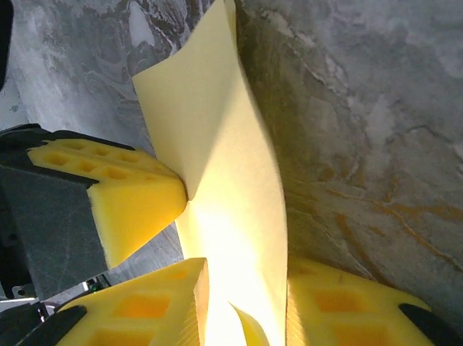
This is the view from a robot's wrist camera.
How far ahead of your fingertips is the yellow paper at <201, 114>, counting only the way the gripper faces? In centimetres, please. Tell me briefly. 3.2 centimetres along the approach axis.
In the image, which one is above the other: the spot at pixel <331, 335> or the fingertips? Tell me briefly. The fingertips appear above the spot at pixel <331, 335> in the image.
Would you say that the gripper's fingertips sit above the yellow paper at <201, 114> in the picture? No.
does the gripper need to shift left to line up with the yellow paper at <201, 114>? Yes.
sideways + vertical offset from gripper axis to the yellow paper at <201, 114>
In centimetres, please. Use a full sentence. It's 1.3 centimetres left and 3.6 centimetres up in the gripper's frame.
